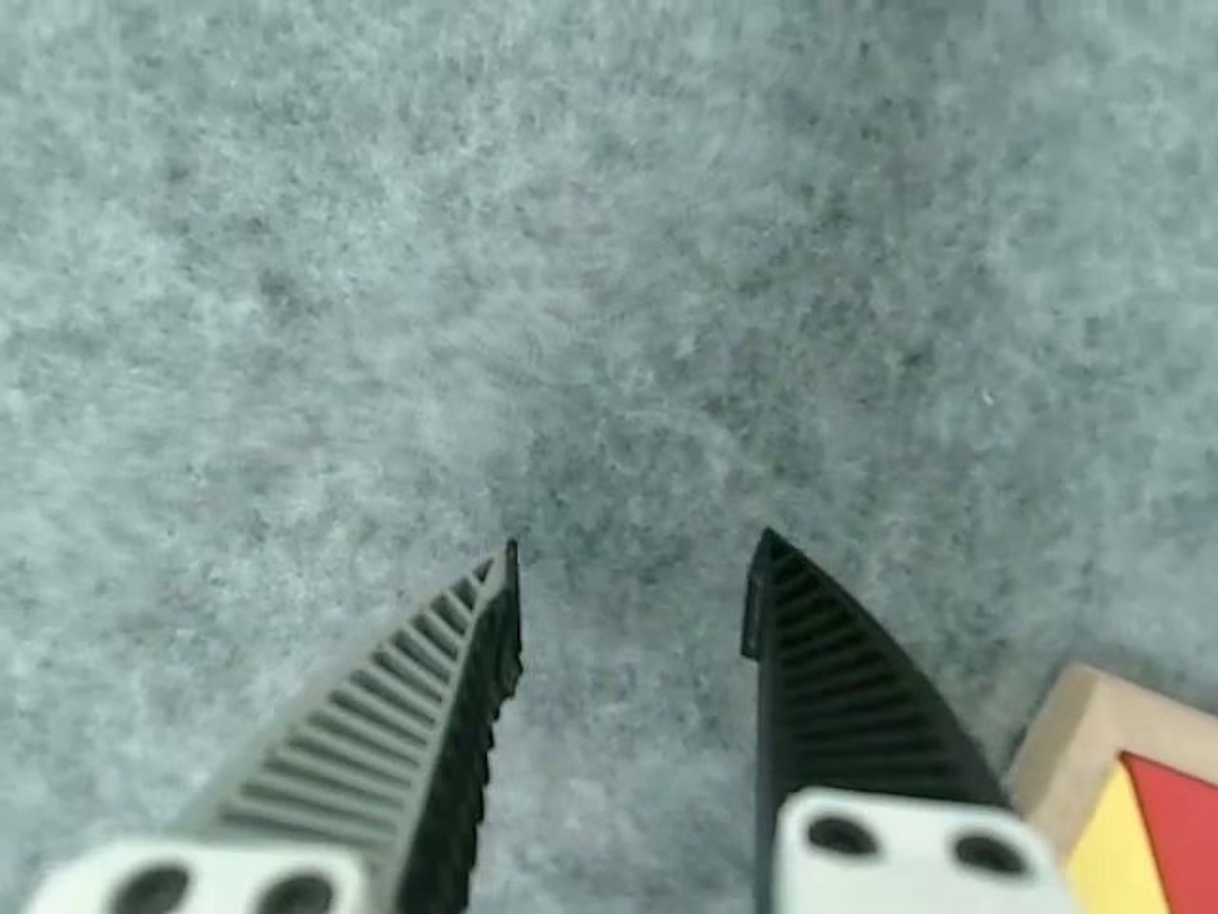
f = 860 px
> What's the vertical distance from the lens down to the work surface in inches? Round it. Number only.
5
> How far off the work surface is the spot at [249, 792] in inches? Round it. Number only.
2
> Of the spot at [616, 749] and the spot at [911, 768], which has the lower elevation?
spot at [616, 749]
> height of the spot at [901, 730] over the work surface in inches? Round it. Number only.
2
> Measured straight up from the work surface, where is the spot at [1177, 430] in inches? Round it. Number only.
0
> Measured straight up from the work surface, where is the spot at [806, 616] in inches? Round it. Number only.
1
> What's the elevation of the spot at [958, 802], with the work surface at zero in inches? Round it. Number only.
2
